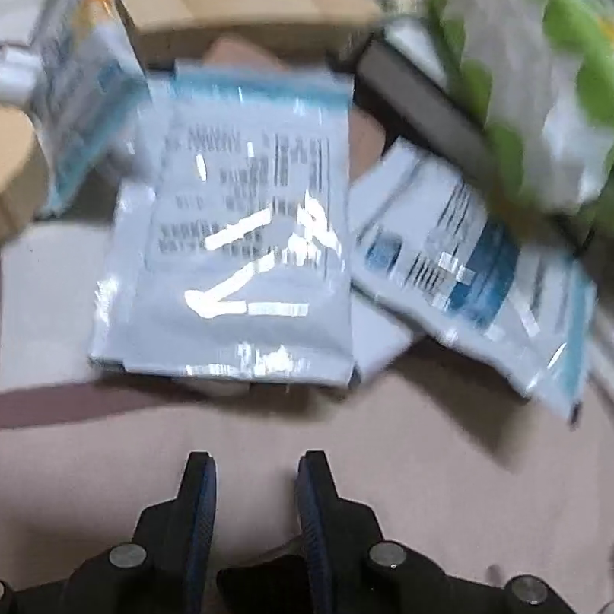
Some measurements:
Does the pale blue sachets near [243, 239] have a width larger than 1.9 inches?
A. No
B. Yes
B. Yes
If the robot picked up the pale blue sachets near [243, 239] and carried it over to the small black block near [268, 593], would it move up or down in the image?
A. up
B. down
B. down
